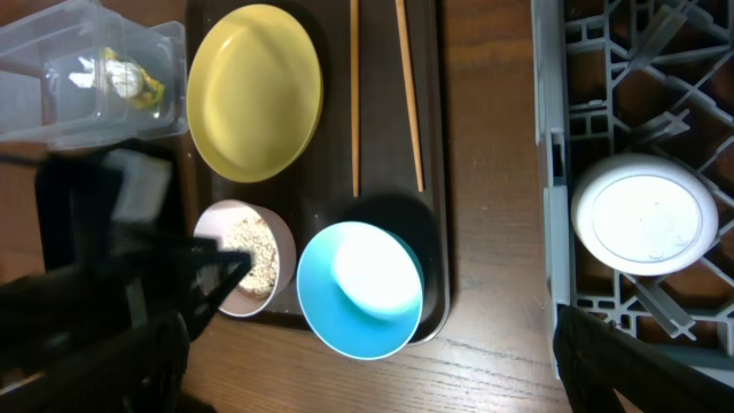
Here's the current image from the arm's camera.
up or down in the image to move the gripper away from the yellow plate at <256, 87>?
down
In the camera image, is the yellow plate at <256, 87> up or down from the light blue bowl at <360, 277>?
up
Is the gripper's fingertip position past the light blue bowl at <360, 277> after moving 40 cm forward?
Yes.
